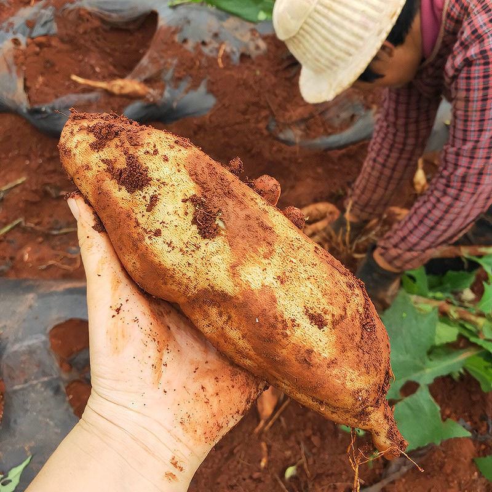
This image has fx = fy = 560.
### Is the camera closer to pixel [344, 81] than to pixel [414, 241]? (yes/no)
Yes

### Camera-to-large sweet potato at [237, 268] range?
288 millimeters or so.

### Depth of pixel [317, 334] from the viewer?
Close to 287 millimeters.

